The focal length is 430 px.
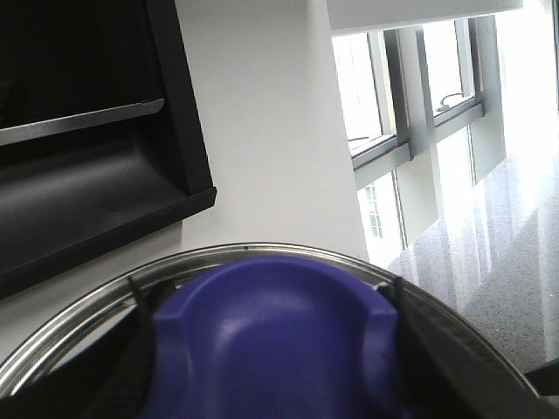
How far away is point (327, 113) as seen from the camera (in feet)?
2.453

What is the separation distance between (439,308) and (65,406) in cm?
7.7

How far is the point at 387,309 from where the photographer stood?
0.101m

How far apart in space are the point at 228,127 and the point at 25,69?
254mm

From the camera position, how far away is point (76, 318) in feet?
0.502

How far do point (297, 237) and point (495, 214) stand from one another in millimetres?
619

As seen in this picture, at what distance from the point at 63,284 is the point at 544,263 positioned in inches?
31.63

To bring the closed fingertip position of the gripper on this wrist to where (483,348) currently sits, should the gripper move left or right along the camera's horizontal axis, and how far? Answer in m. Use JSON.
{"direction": "right", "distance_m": 0.039}

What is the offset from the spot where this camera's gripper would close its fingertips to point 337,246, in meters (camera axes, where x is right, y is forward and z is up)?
(0.105, 0.667, -0.066)

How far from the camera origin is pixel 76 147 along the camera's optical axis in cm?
41.7

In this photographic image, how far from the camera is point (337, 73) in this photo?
0.765m

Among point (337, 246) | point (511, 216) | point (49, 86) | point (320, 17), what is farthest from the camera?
point (511, 216)

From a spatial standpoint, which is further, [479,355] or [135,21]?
[135,21]

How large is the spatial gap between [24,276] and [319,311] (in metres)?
0.330

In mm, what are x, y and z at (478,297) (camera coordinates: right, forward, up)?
(344, 754, -183)

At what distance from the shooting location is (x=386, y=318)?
100mm

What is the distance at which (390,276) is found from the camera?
173mm

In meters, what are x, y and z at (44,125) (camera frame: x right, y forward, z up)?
(-0.195, 0.360, 0.055)

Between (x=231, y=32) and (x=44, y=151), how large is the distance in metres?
0.296

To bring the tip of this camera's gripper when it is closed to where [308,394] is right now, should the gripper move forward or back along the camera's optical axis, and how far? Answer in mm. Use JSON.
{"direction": "back", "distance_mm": 21}

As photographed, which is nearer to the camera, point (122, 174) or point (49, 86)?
point (49, 86)

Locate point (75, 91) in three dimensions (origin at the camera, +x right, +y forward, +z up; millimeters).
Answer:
(-196, 416, 97)

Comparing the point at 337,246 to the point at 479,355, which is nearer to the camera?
the point at 479,355

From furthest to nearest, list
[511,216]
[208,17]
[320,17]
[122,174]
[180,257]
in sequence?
[511,216]
[320,17]
[208,17]
[122,174]
[180,257]

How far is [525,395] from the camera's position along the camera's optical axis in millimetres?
68

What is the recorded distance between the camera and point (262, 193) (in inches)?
25.20

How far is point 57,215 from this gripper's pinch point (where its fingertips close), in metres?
0.335
